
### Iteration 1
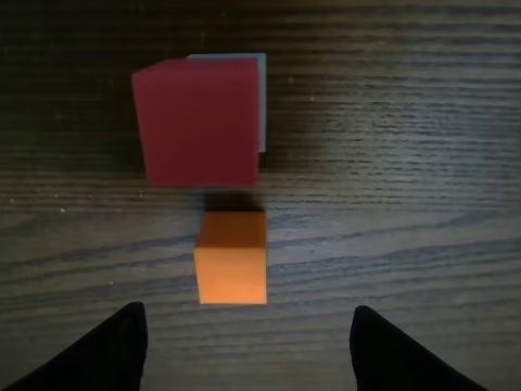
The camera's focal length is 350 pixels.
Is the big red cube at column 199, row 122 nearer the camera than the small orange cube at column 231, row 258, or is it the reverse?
big red cube
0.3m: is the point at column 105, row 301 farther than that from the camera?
no
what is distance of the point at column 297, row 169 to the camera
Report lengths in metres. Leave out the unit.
0.137

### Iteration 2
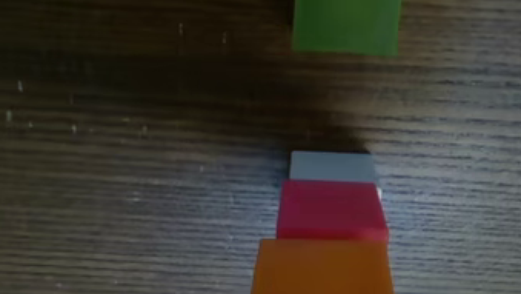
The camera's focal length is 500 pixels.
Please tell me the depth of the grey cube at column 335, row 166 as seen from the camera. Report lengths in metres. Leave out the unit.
0.151
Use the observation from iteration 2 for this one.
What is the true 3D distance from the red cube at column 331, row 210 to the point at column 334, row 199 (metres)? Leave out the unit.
0.005
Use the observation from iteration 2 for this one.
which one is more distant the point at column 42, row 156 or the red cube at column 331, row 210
point at column 42, row 156
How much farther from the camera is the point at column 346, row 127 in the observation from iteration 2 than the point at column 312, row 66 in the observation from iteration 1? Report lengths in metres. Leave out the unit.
0.036
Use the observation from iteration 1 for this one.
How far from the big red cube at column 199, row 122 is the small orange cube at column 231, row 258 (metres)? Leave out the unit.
0.062
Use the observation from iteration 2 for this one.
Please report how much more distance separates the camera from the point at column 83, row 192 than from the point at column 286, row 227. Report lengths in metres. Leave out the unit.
0.055
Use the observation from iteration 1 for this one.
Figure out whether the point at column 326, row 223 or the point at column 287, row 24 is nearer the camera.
point at column 287, row 24
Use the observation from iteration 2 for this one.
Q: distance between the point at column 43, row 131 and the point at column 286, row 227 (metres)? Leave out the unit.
0.092
